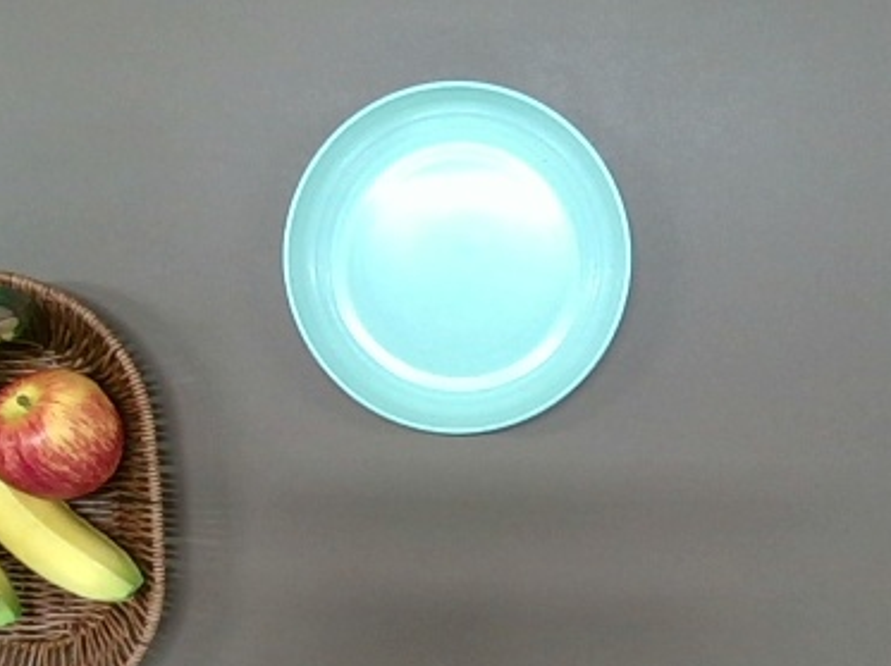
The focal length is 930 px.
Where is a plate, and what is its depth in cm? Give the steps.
Position in the image: (459, 242)
Endpoints: (457, 82), (457, 433)
Size in pixels = 433 - 82 = 351 px
Real size: about 19.8 cm
Depth = focal length * real size / size in pixels = 930 * 19.8 / 351 = 52.5 cm
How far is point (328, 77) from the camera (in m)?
0.538
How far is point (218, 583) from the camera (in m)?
0.587
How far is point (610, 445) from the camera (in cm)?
55.8
